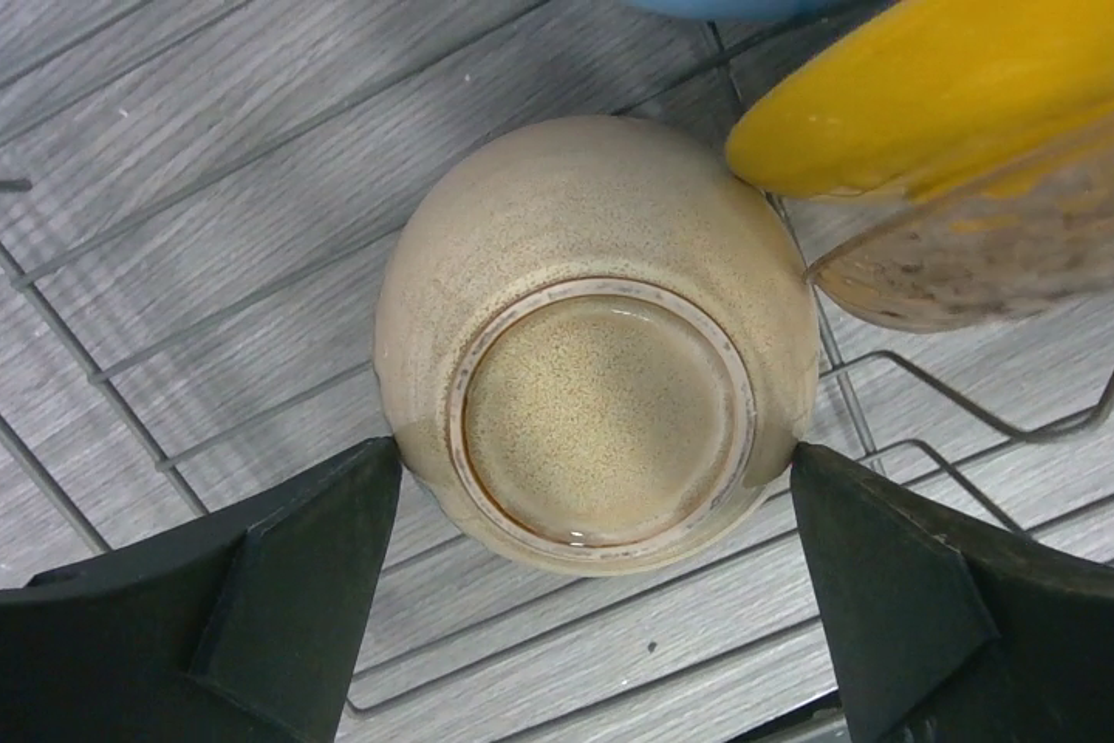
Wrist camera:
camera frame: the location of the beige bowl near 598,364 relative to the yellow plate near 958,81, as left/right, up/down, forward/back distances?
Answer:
0.045 m left, 0.035 m down, 0.044 m forward
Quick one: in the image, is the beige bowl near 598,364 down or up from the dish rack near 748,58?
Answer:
down
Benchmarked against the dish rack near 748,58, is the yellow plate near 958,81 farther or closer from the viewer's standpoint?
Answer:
closer
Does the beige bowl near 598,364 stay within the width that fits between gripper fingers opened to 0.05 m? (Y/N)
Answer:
N
